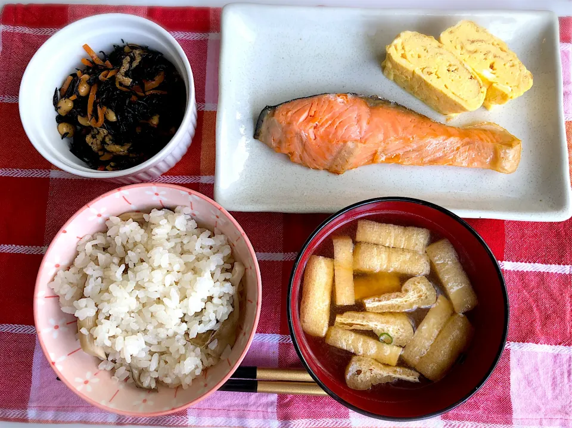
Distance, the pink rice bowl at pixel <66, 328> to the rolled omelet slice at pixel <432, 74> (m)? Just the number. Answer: 0.238
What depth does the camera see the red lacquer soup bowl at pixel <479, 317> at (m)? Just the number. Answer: 0.328
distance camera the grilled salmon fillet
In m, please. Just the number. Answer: 0.351
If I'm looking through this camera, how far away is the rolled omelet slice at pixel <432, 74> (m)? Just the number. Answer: 0.352
